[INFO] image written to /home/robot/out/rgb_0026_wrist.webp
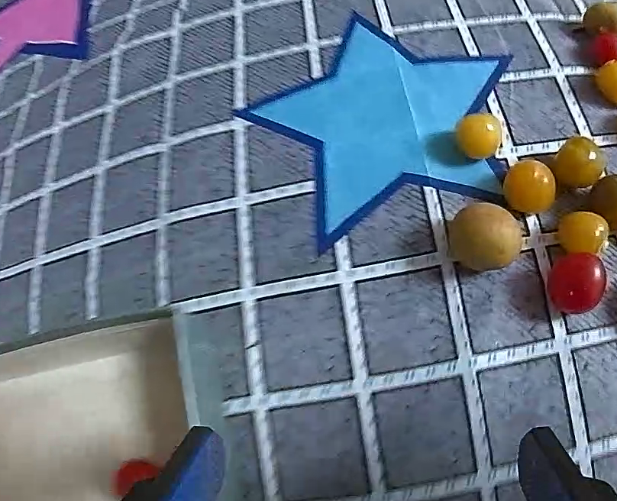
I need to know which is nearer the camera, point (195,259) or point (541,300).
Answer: Point (541,300).
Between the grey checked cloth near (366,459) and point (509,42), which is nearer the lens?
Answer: The grey checked cloth near (366,459).
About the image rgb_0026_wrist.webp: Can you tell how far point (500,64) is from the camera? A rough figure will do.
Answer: 8 inches.
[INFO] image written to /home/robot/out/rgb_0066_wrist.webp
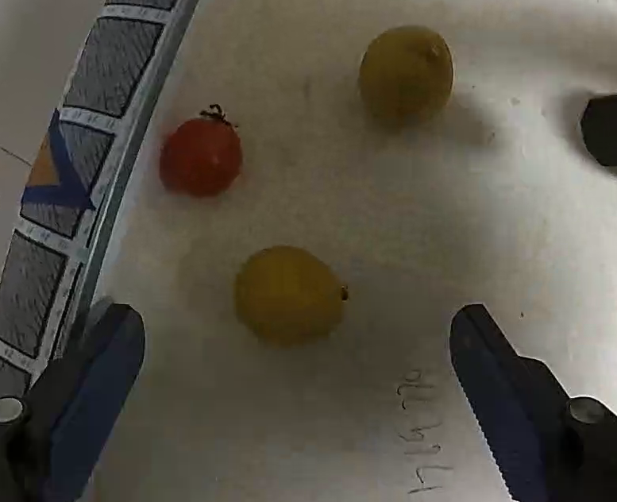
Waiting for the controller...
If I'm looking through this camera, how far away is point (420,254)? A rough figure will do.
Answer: 5 inches.
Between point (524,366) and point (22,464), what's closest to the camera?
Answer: Point (22,464).
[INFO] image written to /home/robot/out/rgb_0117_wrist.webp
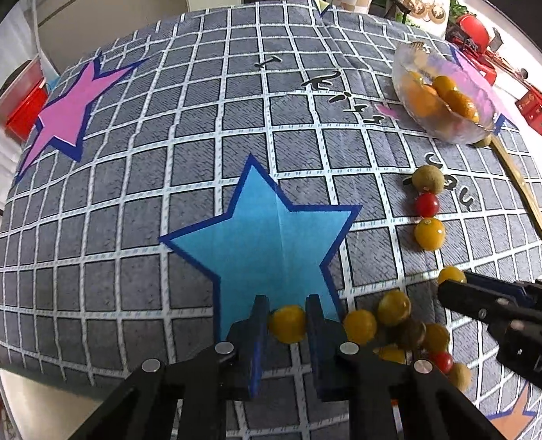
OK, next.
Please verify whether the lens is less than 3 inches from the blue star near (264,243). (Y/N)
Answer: N.
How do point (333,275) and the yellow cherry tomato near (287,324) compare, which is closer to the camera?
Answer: The yellow cherry tomato near (287,324).
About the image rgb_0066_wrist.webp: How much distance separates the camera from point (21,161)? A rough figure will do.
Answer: 29 inches.
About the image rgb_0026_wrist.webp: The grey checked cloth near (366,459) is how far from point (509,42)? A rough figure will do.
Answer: 8 inches.
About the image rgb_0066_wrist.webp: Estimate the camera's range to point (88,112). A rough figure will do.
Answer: 6 inches.
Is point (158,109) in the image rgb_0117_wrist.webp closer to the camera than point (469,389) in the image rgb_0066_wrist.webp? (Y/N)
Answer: N.
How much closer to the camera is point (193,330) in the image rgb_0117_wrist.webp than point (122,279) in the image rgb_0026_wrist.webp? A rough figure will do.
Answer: 3 inches.
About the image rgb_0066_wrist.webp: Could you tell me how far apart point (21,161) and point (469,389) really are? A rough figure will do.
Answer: 33 inches.
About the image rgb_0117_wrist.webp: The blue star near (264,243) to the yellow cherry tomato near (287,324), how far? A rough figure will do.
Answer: 2 inches.
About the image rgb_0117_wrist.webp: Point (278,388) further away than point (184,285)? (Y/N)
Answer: N.
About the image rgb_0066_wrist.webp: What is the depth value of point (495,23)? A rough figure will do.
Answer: 6 inches.
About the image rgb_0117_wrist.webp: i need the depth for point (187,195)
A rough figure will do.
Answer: 6 inches.
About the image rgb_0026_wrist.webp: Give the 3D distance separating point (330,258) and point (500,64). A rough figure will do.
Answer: 5 inches.
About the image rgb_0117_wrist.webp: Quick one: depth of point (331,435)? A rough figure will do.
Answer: 4 inches.
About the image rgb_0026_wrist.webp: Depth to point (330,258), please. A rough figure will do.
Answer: 7 inches.
